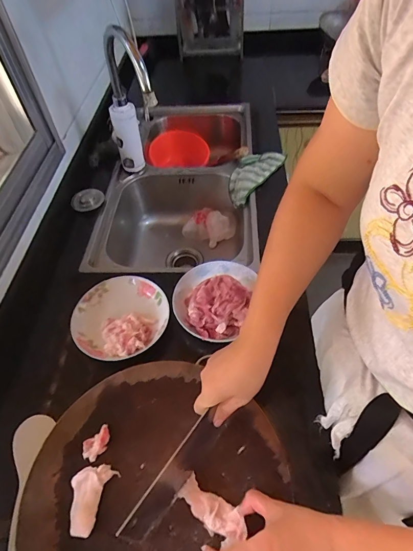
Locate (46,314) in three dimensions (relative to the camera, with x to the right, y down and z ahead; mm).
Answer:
(-349, 86, 739)

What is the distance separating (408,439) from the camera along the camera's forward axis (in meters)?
0.35

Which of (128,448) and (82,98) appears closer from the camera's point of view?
(128,448)

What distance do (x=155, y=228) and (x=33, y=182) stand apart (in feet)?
1.24

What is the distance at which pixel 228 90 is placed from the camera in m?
1.39

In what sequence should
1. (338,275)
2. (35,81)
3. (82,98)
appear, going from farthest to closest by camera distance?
(82,98)
(35,81)
(338,275)

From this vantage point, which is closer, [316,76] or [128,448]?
[128,448]

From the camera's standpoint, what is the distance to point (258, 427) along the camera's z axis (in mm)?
482

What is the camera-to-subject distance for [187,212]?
1.04 metres

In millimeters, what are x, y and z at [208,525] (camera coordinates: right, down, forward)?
(2, 303, 409)

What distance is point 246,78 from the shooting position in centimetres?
138.1

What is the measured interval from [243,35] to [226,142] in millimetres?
455

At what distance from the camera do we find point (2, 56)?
511mm

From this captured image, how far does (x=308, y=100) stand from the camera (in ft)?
4.61

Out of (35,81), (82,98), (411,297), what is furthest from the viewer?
(82,98)

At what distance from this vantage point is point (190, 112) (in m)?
1.16

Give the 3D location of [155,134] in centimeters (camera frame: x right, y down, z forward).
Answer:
(-17.2, -47.1, 113.2)

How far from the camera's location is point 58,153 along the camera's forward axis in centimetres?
83.0

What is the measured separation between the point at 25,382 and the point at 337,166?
68.1 centimetres

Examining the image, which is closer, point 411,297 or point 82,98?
point 411,297

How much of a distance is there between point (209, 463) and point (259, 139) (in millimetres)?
1364

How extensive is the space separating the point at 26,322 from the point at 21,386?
0.13 metres

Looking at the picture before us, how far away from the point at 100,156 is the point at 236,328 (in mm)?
701
